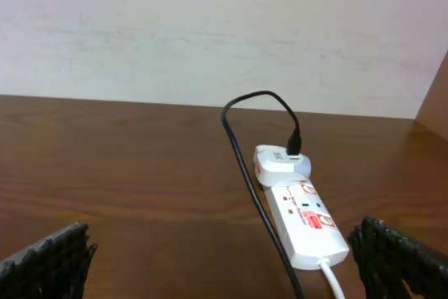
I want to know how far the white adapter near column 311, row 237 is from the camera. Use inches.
About 11.0 in.

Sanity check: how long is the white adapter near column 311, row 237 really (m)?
I'd put the white adapter near column 311, row 237 at 0.159 m.

